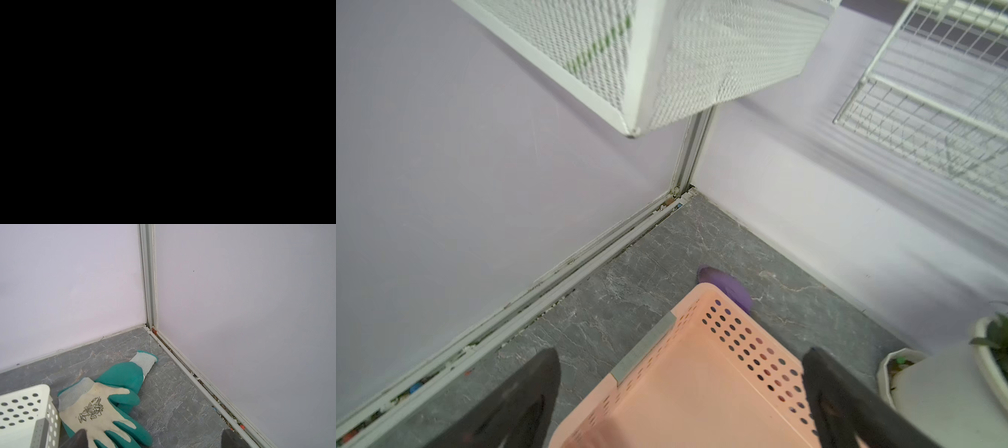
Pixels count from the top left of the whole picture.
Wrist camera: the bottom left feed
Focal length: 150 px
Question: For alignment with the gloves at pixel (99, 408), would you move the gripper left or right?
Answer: left

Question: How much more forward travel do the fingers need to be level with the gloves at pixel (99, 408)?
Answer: 0.139 m

